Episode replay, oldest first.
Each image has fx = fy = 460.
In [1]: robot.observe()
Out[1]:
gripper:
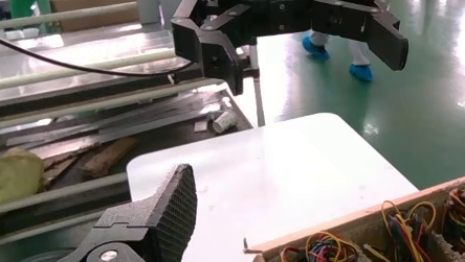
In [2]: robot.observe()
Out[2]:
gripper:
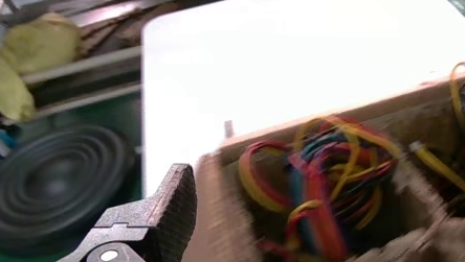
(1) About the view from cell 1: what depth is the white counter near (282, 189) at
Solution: 98.1 centimetres
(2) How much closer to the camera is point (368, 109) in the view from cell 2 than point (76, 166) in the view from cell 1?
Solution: 151.9 centimetres
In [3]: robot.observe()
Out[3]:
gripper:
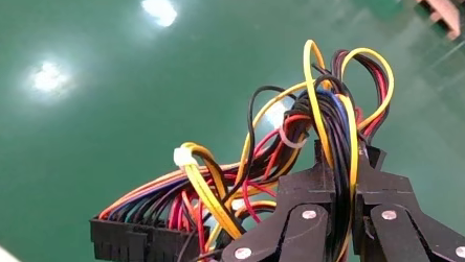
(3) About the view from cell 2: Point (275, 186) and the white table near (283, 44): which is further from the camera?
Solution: The white table near (283, 44)
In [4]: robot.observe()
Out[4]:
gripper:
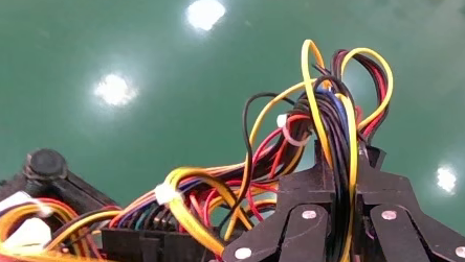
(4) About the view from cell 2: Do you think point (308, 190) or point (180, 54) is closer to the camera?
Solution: Point (308, 190)
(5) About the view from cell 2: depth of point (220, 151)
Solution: 26.3 centimetres
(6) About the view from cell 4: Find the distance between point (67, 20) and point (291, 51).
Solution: 109.7 centimetres
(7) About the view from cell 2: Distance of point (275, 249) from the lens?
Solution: 24.0 centimetres
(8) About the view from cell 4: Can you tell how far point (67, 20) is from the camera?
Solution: 186.0 centimetres
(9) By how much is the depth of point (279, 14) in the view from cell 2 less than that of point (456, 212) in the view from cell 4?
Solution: 132.5 centimetres
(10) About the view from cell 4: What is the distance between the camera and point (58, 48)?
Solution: 175.8 centimetres
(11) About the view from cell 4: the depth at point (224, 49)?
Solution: 219.3 centimetres
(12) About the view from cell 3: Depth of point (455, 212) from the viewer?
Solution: 316.1 centimetres
